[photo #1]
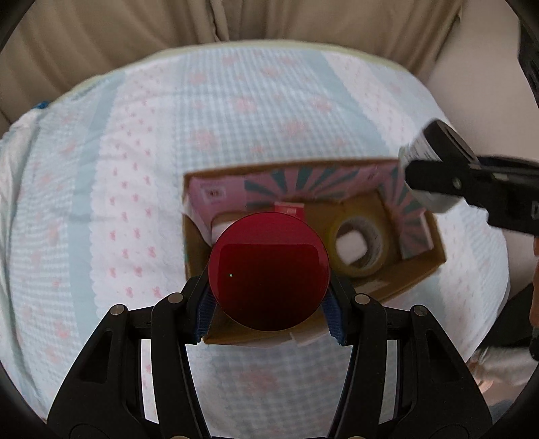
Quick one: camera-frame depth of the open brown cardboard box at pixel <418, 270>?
21.8 centimetres.
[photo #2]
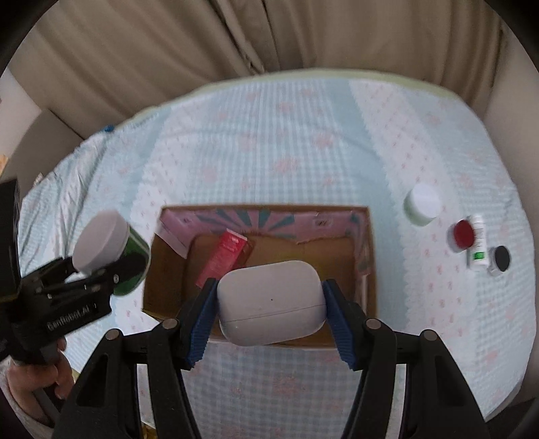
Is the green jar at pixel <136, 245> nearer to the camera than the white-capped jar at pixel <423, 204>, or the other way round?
The green jar.
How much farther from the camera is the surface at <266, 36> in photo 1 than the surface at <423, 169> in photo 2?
21.9 centimetres.
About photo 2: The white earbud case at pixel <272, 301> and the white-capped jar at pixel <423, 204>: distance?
30.9 centimetres.
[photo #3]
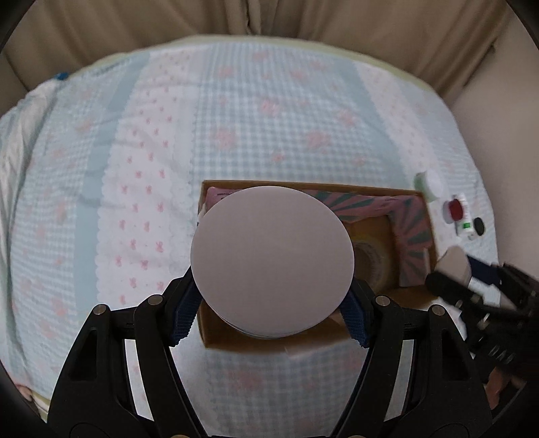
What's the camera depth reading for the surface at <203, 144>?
33.8 centimetres.
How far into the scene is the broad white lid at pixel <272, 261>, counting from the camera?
8.2 centimetres.
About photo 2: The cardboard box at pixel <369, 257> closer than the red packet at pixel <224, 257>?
Yes.
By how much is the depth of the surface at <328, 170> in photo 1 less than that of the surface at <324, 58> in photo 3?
25.0 centimetres.
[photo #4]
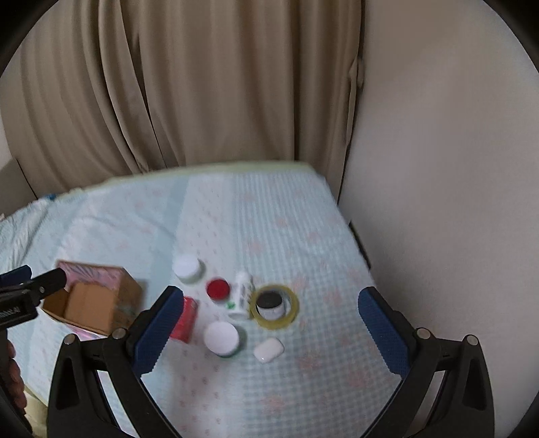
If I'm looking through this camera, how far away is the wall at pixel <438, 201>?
37.7 centimetres.
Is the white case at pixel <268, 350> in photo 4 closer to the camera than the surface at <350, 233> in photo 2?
No.
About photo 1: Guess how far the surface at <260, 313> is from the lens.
7.4 centimetres.
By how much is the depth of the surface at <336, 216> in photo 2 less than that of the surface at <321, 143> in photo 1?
13.4 centimetres.
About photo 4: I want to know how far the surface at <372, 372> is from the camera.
31.3 centimetres.
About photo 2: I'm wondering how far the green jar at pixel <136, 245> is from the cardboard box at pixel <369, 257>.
23.2 centimetres.
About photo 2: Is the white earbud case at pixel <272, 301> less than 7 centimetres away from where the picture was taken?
No.
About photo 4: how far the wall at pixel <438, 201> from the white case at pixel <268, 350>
51.5 centimetres.
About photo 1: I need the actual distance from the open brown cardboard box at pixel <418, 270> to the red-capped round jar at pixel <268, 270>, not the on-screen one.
25.1 centimetres.
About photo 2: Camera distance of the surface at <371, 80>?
44.1 centimetres.
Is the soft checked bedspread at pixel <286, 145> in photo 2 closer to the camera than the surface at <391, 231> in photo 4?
Yes.
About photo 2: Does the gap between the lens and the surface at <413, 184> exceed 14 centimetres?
Yes.
